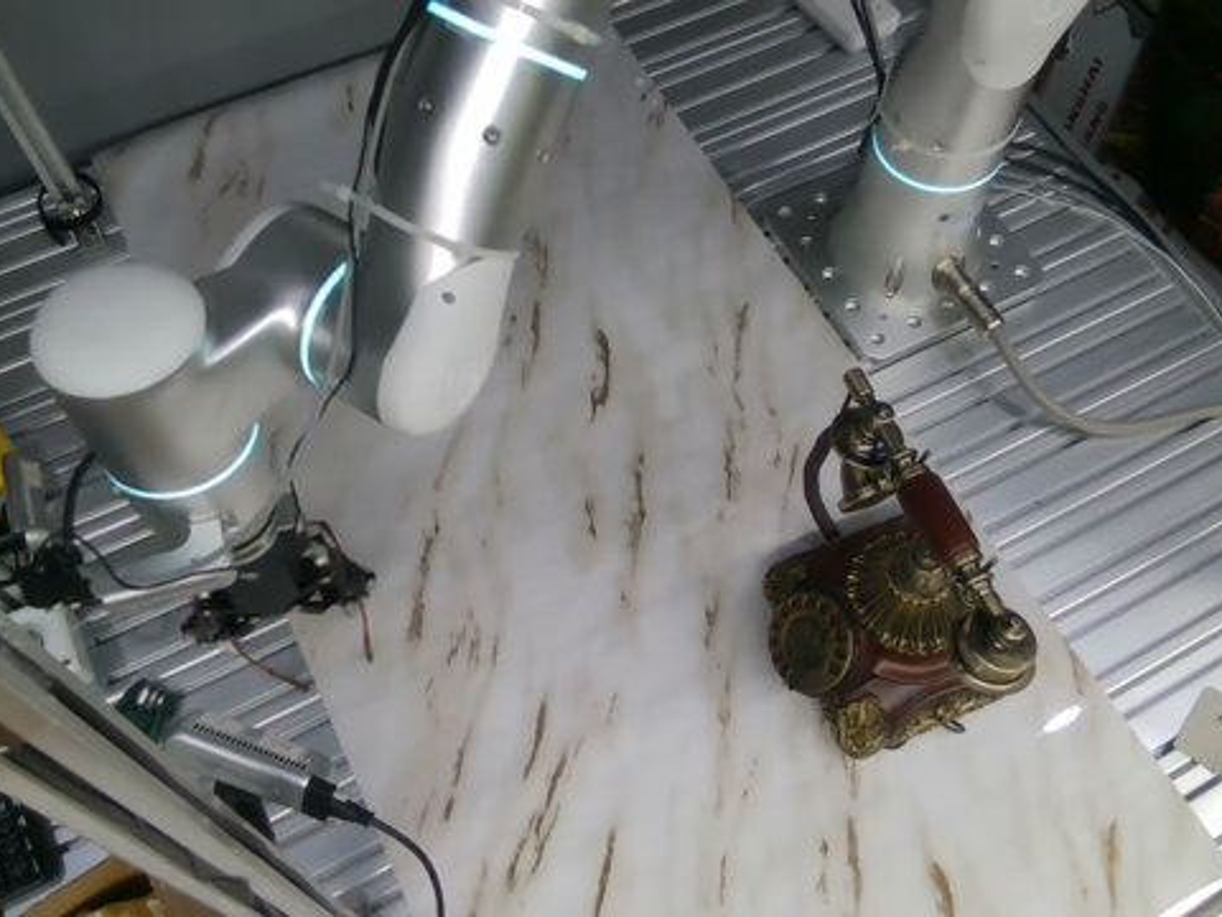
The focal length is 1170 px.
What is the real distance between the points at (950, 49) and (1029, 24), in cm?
6.5
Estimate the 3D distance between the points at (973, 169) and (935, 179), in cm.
3.4
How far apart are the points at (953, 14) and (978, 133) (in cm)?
13.1
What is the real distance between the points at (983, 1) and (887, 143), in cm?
20.5
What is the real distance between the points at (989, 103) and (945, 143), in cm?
5.5
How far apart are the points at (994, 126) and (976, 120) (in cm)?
2.3
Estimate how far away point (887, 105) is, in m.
1.059
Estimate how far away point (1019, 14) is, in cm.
89.6
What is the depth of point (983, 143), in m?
1.038
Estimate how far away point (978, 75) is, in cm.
96.0
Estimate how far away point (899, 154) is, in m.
1.072
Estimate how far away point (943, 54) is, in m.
0.964
